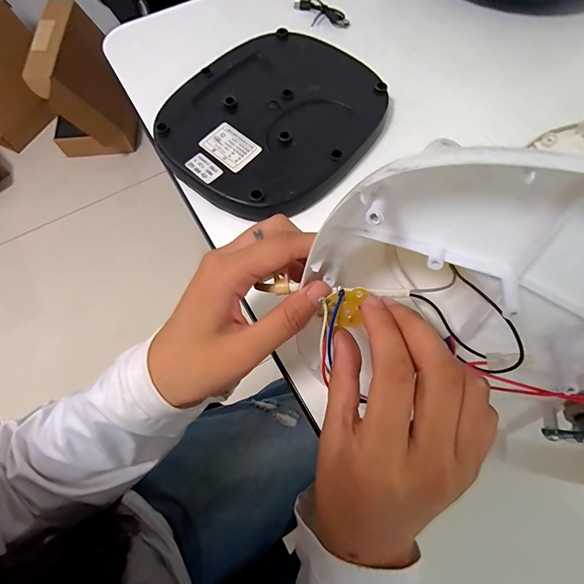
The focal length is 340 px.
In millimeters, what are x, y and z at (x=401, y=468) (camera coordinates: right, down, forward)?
(45, 72, 142)

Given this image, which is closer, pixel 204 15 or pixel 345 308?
pixel 345 308

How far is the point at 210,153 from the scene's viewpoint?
1.033 feet

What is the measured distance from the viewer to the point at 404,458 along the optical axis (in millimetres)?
142

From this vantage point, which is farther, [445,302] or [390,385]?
[445,302]

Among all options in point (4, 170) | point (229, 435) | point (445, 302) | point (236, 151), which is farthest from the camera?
point (4, 170)

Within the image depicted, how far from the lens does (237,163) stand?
310mm

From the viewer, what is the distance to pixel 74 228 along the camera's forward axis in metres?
1.213

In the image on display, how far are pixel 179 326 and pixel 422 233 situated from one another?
13.2cm

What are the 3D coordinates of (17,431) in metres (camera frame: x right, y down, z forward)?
(-0.196, 0.100, 0.247)

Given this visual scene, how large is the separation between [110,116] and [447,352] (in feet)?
4.374

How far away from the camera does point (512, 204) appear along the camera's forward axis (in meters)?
0.141

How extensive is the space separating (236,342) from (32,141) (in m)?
1.500

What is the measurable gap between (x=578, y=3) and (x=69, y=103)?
4.167 ft

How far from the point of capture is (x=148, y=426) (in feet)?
0.666

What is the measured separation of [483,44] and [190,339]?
0.544 m

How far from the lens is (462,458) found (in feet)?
0.489

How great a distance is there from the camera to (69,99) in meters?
1.079

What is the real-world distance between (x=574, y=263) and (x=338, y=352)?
0.376 feet

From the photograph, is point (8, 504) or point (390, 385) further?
point (8, 504)

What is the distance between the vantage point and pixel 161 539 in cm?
35.7

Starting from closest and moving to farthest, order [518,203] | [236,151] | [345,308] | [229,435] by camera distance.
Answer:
1. [518,203]
2. [345,308]
3. [236,151]
4. [229,435]

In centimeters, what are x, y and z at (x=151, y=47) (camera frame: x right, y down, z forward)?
(-18.1, -31.5, 44.6)
